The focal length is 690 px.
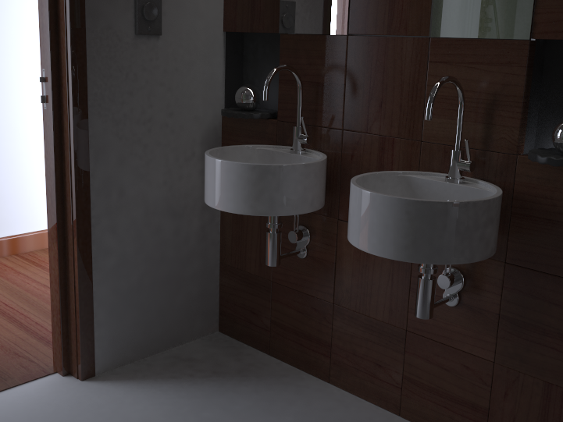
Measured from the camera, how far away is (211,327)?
9.79ft

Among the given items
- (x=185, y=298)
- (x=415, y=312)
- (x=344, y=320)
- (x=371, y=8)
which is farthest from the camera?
(x=185, y=298)

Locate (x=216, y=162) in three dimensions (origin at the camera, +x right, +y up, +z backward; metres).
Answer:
(-0.21, 0.16, -2.22)

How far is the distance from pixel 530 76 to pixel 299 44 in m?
0.85

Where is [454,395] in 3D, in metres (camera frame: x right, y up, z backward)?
(0.55, -0.59, -2.22)

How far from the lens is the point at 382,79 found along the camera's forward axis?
7.31 feet

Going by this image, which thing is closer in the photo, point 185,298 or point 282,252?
point 282,252

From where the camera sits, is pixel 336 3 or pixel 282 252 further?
pixel 282 252

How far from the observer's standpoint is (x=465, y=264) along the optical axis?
212cm

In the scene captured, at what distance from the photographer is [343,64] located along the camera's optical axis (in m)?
2.33

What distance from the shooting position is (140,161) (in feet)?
8.38

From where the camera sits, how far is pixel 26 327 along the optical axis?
2.99m

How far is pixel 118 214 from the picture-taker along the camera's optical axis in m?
2.53

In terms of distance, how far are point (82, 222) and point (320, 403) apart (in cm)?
105

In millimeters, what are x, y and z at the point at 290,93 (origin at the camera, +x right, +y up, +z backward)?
(34, 430, -2514)

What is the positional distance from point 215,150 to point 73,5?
666mm

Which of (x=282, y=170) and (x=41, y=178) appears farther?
(x=41, y=178)

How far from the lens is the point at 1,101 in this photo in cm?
373

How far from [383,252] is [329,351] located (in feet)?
2.87

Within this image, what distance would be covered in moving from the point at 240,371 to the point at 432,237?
120cm

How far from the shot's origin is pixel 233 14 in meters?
2.66

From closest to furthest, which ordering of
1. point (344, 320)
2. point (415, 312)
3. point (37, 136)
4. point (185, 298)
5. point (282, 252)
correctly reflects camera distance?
1. point (415, 312)
2. point (344, 320)
3. point (282, 252)
4. point (185, 298)
5. point (37, 136)

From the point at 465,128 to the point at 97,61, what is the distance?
1.24m
